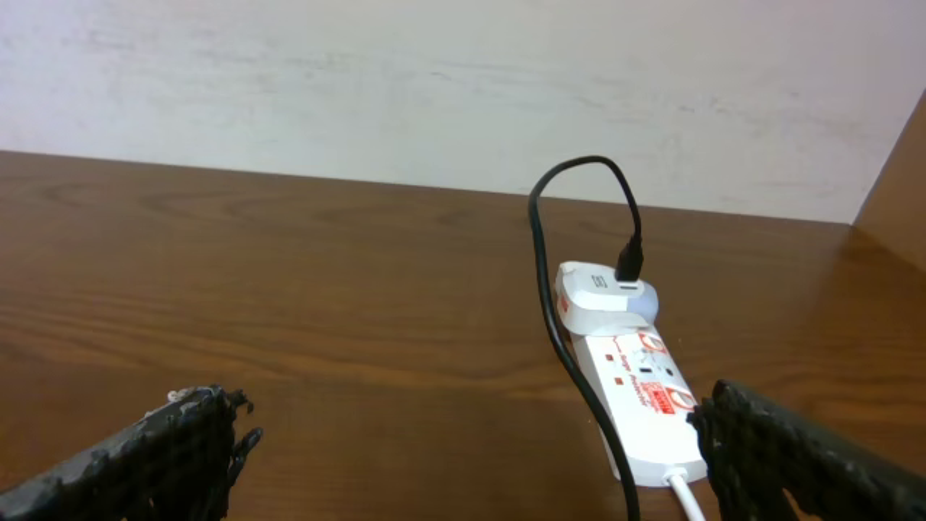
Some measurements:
end effector approach distance the white adapter @ 609,308 (centimetres) = 22.3
the white adapter @ 609,308 side relative to gripper (left/right) = right
